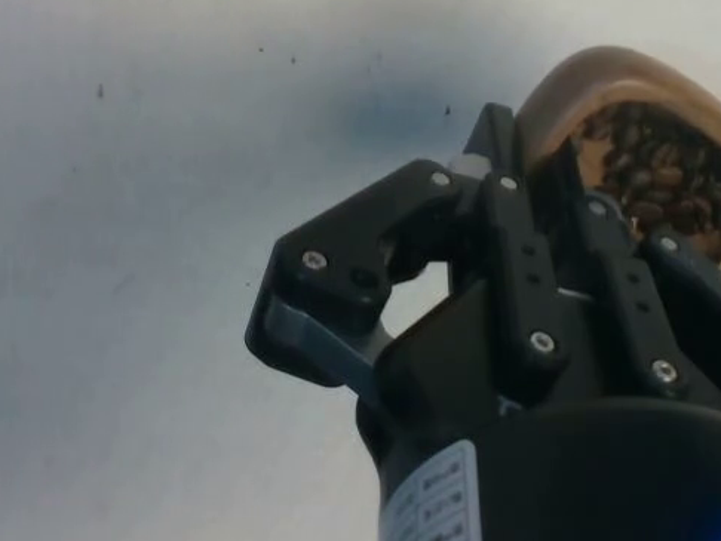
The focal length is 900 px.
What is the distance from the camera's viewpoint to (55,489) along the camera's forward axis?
16.92 inches

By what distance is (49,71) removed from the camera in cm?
31.6

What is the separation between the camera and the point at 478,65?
34.1 centimetres

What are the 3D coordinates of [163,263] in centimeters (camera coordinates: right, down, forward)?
(-7.9, -0.3, 36.8)

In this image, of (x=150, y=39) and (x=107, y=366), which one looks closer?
(x=150, y=39)

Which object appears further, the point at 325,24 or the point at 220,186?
the point at 220,186

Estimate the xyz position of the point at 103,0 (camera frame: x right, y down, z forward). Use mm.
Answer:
(-85, -89, 305)

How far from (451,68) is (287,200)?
82mm

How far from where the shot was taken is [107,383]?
1.307 feet

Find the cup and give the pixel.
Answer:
(652, 145)

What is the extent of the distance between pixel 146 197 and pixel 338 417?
14.9 centimetres

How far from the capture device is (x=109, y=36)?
312 millimetres

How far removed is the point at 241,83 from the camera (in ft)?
1.08

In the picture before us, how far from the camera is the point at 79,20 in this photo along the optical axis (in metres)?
0.31

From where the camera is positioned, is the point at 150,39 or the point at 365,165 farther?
the point at 365,165

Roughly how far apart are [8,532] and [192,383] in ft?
0.41

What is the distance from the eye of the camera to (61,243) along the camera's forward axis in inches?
13.99

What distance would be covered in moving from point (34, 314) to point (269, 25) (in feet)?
0.50
